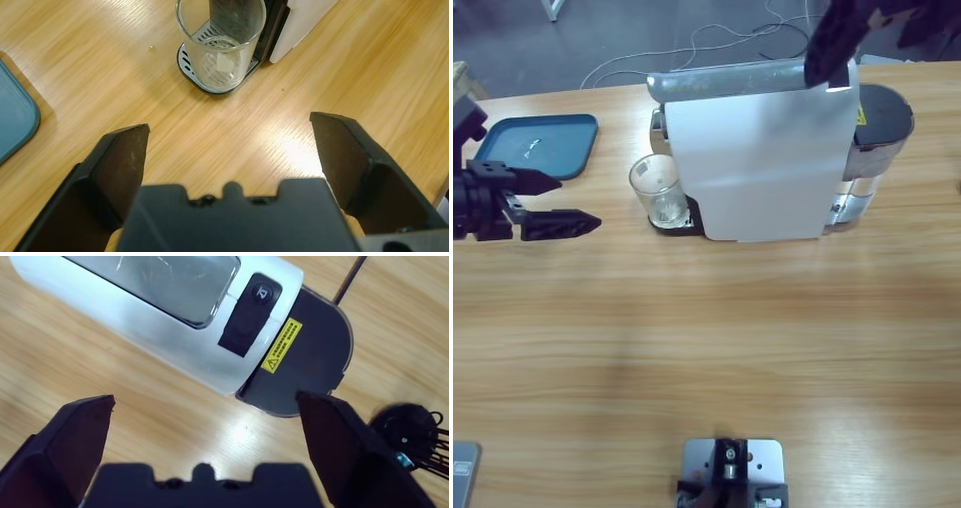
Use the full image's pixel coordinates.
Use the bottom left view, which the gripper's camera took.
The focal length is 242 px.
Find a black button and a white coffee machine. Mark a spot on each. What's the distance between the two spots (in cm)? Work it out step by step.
Black button: at (262, 292), depth ~ 14.4 cm
White coffee machine: at (140, 301), depth ~ 15.4 cm
Difference across the image ~ 7.5 cm
Depth difference = 15.4 - 14.4 = 1.0 cm
Distance = sqrt(difference across the image**2 + depth difference**2) = sqrt(7.5**2 + 1.0**2) = 7.6 cm
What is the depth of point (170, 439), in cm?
38.6
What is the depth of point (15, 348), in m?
0.37
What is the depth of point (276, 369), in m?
0.20
